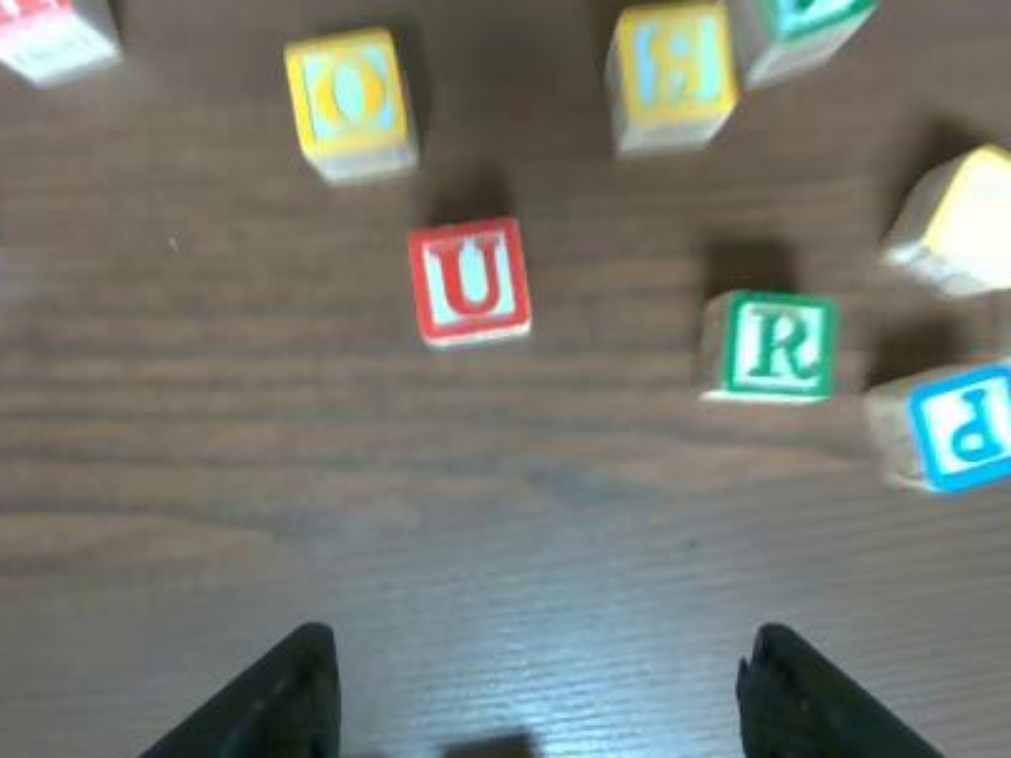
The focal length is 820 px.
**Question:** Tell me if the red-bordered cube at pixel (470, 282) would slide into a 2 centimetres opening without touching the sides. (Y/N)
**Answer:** N

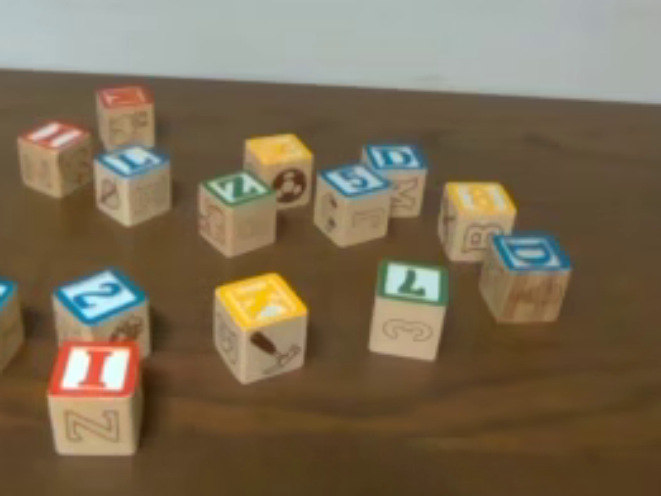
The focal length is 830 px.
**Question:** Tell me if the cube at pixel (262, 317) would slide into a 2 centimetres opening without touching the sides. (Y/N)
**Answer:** N

